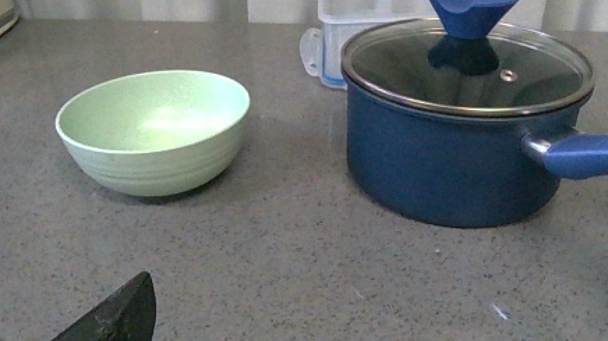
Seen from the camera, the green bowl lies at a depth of 44.5 centimetres.
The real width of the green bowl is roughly 12.2 centimetres.
